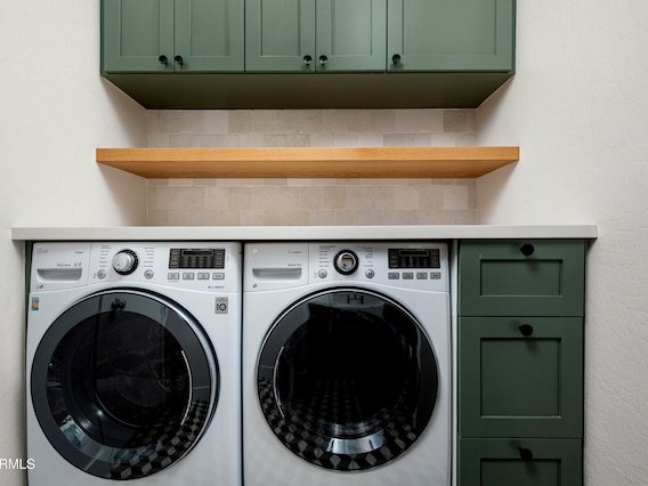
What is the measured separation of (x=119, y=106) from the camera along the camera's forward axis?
167 cm

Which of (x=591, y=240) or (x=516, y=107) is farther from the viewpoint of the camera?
(x=516, y=107)

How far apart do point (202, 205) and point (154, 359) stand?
970 millimetres

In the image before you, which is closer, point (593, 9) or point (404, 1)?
point (593, 9)

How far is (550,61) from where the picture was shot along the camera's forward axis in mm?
1334

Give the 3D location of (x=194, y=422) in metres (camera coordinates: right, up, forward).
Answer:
(-0.41, -0.56, 1.13)

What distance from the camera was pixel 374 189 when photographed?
6.36ft

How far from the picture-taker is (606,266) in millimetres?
1085

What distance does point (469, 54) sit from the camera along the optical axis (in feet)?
5.05

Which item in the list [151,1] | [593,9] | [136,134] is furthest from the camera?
[136,134]

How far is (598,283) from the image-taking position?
1119 mm

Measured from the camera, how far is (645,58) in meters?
0.95

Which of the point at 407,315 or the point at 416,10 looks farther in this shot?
the point at 416,10

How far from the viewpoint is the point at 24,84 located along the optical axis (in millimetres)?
1161

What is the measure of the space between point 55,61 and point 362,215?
1.42 meters

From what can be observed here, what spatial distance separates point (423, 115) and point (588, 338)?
1286 mm

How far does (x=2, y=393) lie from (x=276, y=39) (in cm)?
159

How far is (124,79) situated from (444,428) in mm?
1856

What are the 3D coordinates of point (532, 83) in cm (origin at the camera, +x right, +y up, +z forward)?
(82, 63, 145)

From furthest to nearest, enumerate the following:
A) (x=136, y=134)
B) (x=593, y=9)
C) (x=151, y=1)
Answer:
(x=136, y=134) → (x=151, y=1) → (x=593, y=9)

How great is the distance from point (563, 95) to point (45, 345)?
1.90 m

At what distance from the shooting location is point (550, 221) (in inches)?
52.1

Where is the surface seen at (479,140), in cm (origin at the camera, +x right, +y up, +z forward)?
(81, 53, 190)
